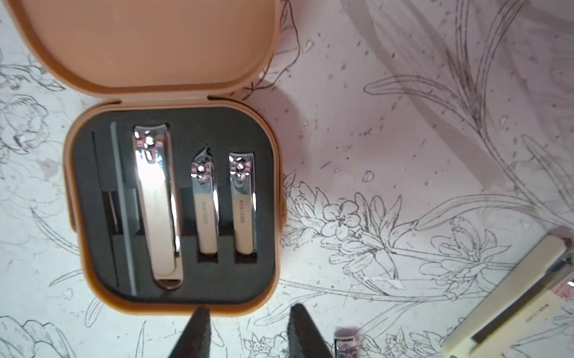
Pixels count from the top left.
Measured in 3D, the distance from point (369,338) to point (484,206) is 95 millimeters.
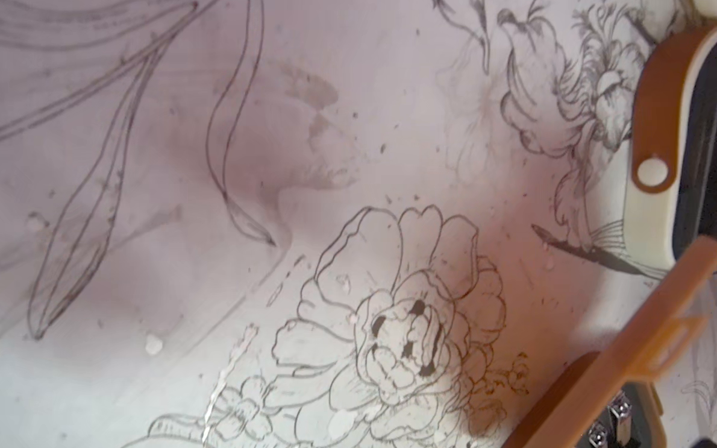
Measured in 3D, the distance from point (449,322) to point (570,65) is 112 millimeters.
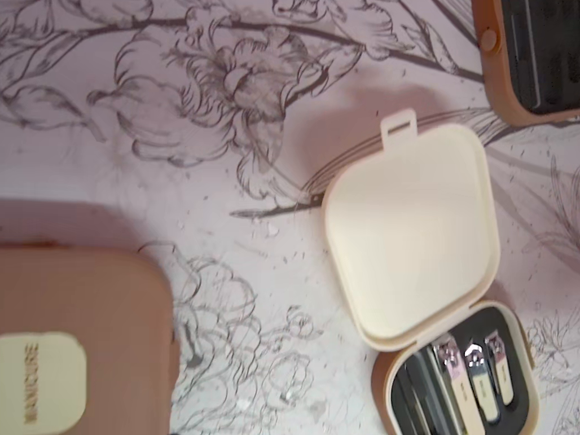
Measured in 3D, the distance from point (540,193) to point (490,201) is 59 millimeters.
